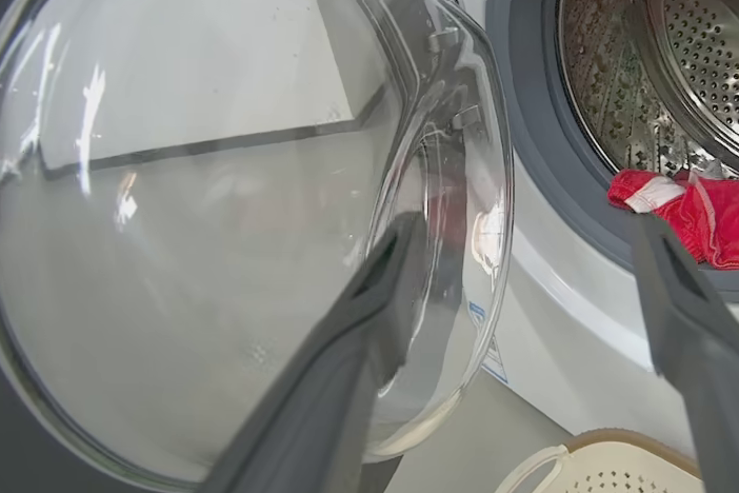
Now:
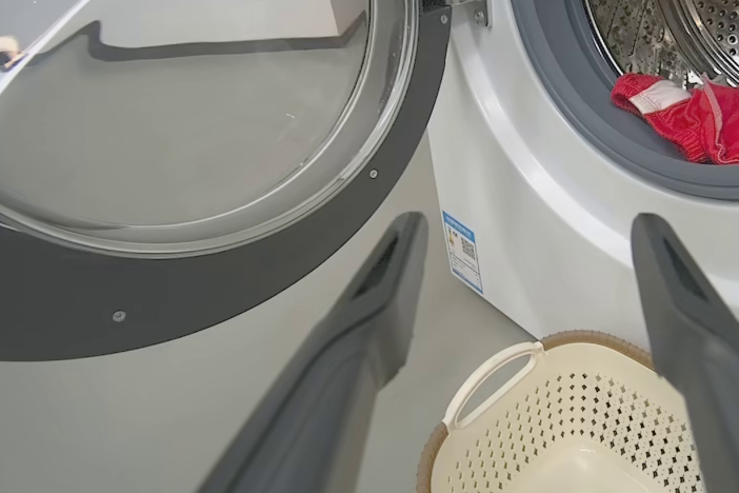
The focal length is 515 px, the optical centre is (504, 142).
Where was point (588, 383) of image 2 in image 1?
[618, 481]
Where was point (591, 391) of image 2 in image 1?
[621, 488]
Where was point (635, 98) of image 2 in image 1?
[630, 199]
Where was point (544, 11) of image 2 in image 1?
[536, 122]
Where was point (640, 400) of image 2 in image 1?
out of view
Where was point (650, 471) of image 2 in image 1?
out of view
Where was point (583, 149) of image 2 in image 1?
[588, 250]
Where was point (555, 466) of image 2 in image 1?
out of view
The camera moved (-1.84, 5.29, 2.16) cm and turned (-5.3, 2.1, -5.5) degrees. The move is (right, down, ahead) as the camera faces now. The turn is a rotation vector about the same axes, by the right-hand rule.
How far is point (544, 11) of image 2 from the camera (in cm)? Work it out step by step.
Same point in image 1: (536, 122)
Lens distortion: small
Corrected for the turn = (536, 122) rotated by (5.3, -2.1, 5.5) degrees = (521, 76)
Disparity in y = 76 - 11 = 65 px
Pixels from centre = 76 - 142 = -66 px
Depth = (focal length × move down - pixels from centre × move ahead) / disparity = (515 × 5.29 - (-66) × 2.16) / 65 = (2724.35 - (-142.56)) / 65 = 2866.91 / 65 = 44.1 cm
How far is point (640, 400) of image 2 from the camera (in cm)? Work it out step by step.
Same point in image 1: out of view, so can't triangulate
Estimated depth ≈ 44.3 cm
